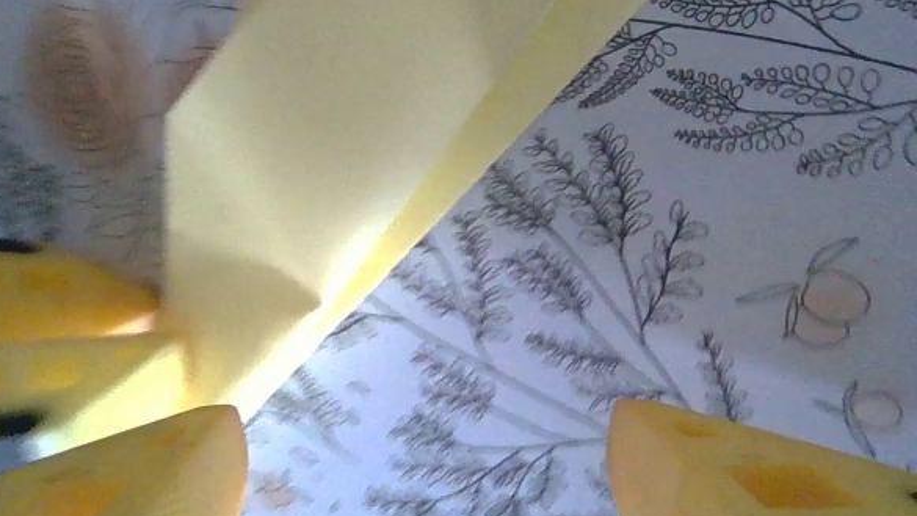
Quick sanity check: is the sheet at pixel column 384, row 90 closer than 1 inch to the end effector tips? No
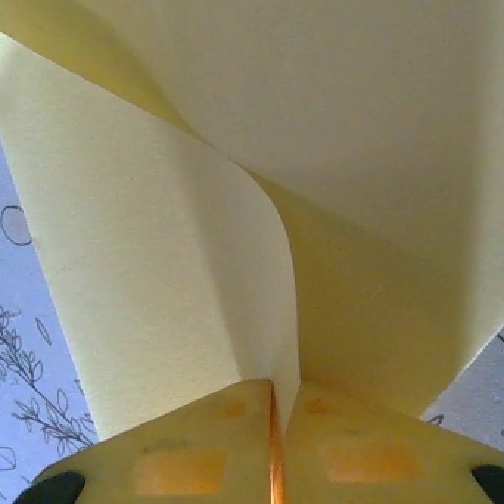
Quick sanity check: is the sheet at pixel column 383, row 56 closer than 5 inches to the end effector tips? Yes
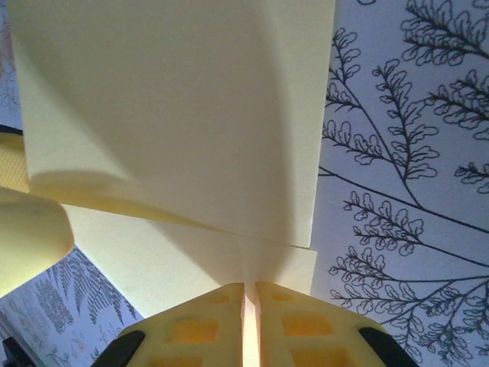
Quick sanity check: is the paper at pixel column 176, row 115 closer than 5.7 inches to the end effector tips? Yes
